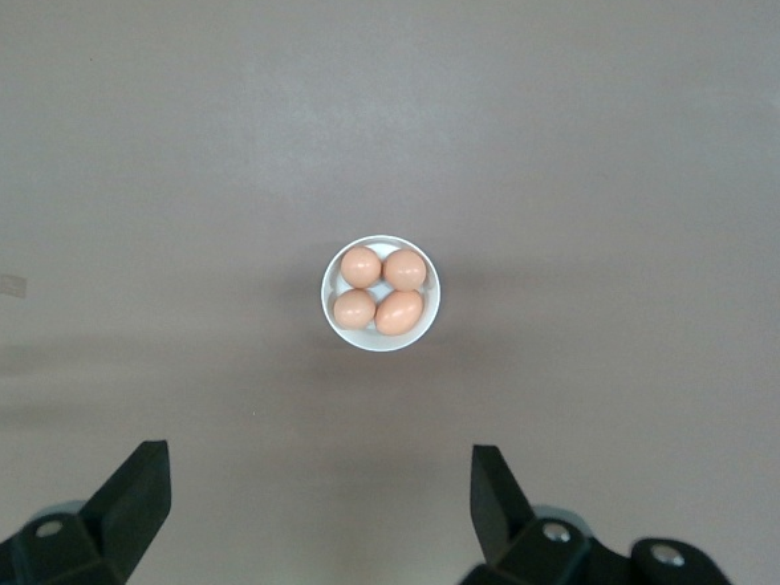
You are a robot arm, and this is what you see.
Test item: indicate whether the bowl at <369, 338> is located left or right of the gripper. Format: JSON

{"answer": "right"}

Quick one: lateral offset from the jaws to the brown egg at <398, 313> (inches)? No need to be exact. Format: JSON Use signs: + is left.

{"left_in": -2}

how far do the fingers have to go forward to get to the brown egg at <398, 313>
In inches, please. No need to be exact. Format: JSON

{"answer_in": 14}

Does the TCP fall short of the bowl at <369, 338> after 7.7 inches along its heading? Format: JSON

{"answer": true}

